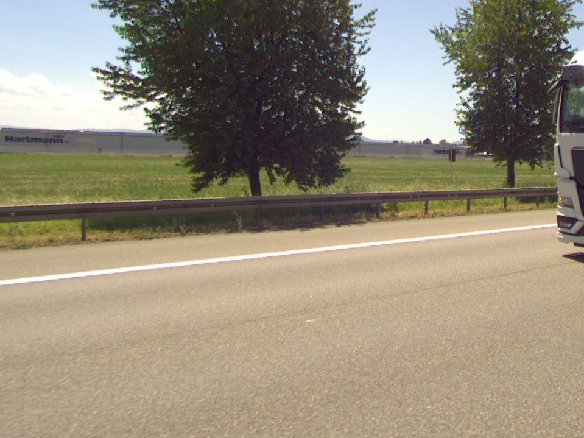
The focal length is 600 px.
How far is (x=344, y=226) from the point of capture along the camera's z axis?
14232 mm

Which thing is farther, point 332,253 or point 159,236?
point 159,236

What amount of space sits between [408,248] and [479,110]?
20171 millimetres

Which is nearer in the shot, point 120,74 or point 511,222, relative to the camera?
point 511,222

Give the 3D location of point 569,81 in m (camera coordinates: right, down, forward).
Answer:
(4.66, -2.21, 9.57)

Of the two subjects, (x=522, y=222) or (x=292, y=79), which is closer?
(x=522, y=222)

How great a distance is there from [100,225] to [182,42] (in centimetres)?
777

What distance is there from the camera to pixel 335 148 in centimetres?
2356

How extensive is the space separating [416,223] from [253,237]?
15.6 ft

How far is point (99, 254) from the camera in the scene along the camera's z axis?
33.9 feet

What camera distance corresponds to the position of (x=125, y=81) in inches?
670

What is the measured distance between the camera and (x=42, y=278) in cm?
827

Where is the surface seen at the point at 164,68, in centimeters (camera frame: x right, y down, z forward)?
(-398, -455, 1932)

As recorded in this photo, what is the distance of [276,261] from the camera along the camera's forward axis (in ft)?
30.7

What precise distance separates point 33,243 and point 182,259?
3422 millimetres

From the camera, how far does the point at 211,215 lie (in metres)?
16.5

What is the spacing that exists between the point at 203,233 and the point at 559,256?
23.7 ft

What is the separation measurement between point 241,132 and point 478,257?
11.4 metres

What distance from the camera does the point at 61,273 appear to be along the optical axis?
9033 mm

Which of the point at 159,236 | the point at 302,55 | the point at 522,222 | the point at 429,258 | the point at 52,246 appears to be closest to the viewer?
the point at 429,258

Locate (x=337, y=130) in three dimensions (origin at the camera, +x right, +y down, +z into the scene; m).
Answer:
(1.65, -3.08, 21.58)

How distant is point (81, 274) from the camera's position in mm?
8498

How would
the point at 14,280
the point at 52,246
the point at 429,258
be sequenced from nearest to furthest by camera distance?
1. the point at 14,280
2. the point at 429,258
3. the point at 52,246
